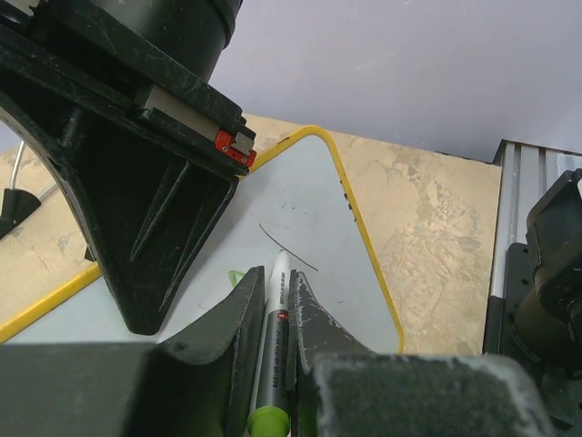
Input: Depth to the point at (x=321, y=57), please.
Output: ~51.9 centimeters
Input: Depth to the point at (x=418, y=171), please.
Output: ~46.7 centimeters
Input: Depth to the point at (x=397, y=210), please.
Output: ~42.0 centimeters
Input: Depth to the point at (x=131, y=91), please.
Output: ~11.9 centimeters
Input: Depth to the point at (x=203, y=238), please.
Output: ~15.7 centimeters
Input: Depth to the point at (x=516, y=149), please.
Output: ~48.6 centimeters
